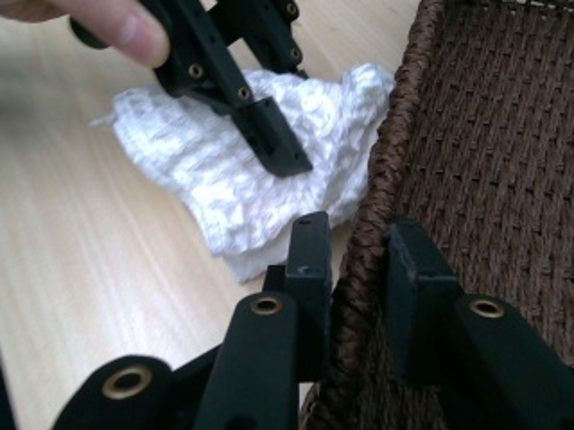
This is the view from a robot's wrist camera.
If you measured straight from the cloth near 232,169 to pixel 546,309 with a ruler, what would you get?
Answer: 16.3 cm.
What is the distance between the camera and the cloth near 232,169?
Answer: 18.9 cm.
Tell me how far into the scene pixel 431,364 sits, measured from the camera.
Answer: 7.4 cm.
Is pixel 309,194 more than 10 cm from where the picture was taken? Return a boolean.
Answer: True
